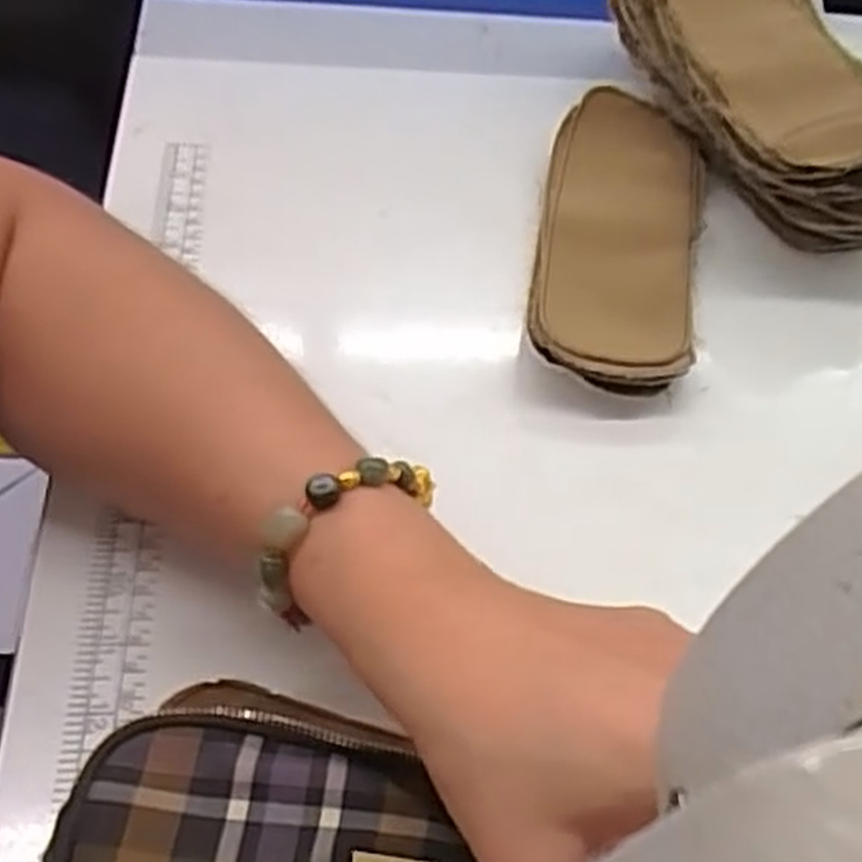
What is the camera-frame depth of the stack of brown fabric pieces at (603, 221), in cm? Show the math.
Edge pixels: (625, 91), (605, 389)
Real size across the line of sight ≈ 14.4 cm
Size in pixels = √((625 - 605)² + (389 - 91)²) = 299 px
Focal length ≈ 960 px
Distance from the camera = focal length · real size / size in pixels = 960 · 14.4 / 299 = 46.2 cm
